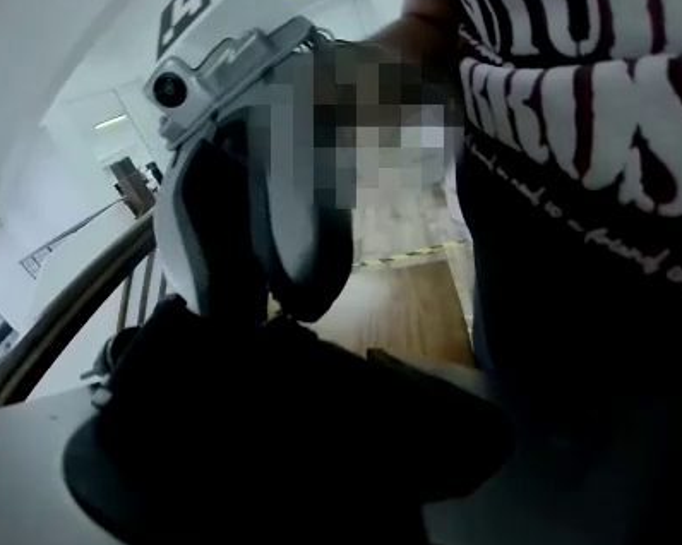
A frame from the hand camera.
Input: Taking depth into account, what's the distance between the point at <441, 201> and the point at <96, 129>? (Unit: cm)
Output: That's roughly 417.9cm.
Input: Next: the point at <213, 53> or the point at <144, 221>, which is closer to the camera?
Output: The point at <213, 53> is nearer the lens.
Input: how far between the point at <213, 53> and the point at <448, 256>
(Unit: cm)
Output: The distance is about 163.7cm.
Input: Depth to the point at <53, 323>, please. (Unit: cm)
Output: Somewhere near 30.7cm.
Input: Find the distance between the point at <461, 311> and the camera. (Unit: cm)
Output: Maybe 46.1cm.
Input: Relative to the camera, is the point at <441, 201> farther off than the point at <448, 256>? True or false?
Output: true
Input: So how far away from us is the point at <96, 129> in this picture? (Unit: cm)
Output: I'd say 211.1cm.
